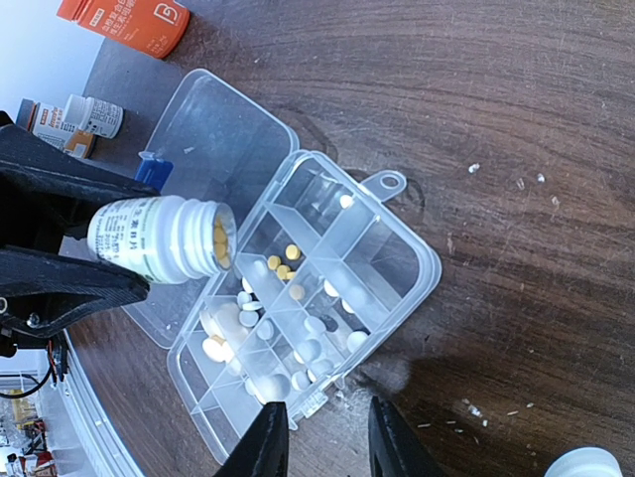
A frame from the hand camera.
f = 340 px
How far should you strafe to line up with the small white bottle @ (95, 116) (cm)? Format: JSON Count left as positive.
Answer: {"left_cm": 21.9}
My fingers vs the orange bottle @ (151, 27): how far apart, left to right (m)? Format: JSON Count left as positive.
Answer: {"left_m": 0.137}
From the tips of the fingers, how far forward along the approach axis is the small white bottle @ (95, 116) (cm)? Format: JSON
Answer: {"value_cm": 21.8}
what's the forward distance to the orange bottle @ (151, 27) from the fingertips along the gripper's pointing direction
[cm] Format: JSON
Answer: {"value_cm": 19.2}
